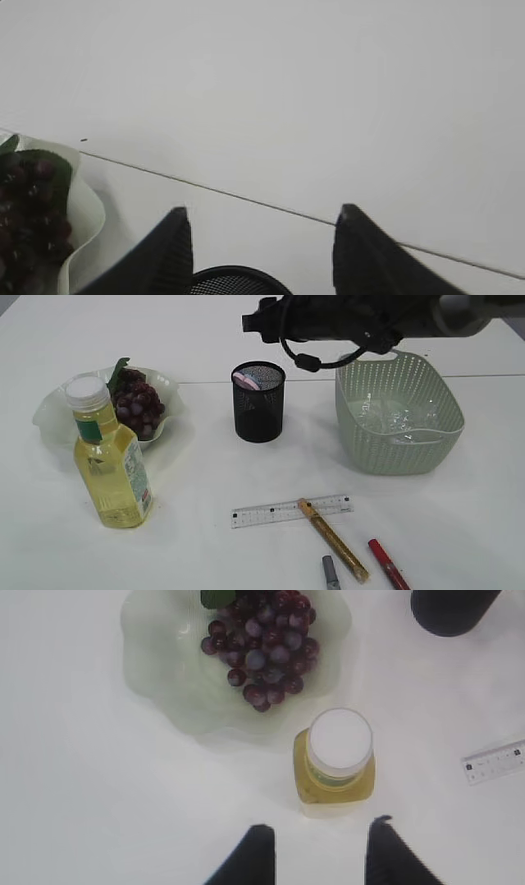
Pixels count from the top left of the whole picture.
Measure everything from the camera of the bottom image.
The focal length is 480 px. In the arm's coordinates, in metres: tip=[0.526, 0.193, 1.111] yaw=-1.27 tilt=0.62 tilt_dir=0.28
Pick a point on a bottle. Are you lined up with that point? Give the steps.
Bottle: at (337, 758)
Where the gripper would land if it went straight down: (308, 857)
Gap right in the image ≈ 0.015 m
Gap up in the image ≈ 0.057 m
Image right, in the arm's axes = (cos(yaw), sin(yaw)) = (cos(-1.27), sin(-1.27)) = (0.296, -0.955)
Image up, in the arm's axes = (-sin(yaw), cos(yaw)) = (0.955, 0.296)
Move = gap right * image right + gap up * image up = 0.015 * (0.296, -0.955) + 0.057 * (0.955, 0.296) = (0.059, 0.003) m
Goal = tip + move = (0.526, 0.193) + (0.059, 0.003) = (0.585, 0.196) m
Distance to move = sqrt(0.059^2 + 0.003^2) = 0.059 m
Lined up (within 0.02 m)? 0.059 >= 0.02, so no
